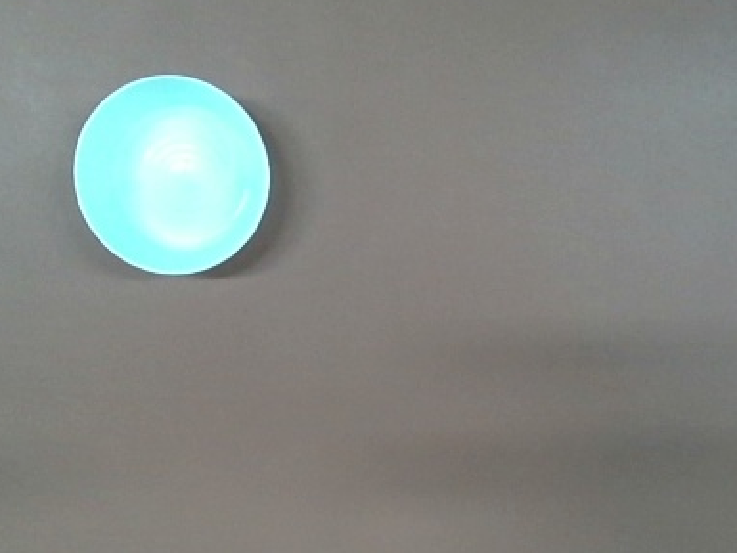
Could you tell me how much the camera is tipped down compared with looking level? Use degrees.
84
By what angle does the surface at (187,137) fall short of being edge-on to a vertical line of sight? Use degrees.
83
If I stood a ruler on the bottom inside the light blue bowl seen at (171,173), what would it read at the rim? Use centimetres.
3.0
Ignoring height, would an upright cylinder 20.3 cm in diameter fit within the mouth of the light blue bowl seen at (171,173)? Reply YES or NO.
NO.
